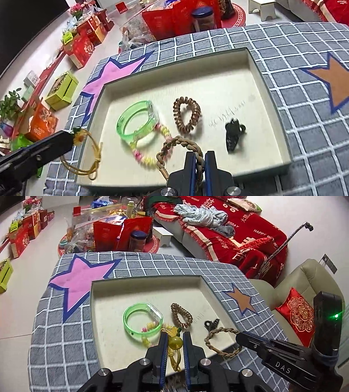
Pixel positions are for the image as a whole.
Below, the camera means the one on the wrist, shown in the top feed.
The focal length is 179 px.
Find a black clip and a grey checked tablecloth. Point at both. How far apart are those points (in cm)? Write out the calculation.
Black clip: pixel (234, 134), depth: about 21.3 cm
Grey checked tablecloth: pixel (333, 147), depth: about 18.2 cm
Gap across the image: about 13.7 cm
Depth gap = 21.3 - 18.2 = 3.1 cm
Straight-line distance = sqrt(gap across the image^2 + depth gap^2) = sqrt(13.7^2 + 3.1^2) = 14.0 cm
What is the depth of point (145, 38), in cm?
78.6
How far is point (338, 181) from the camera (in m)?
0.155
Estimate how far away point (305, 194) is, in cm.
16.2
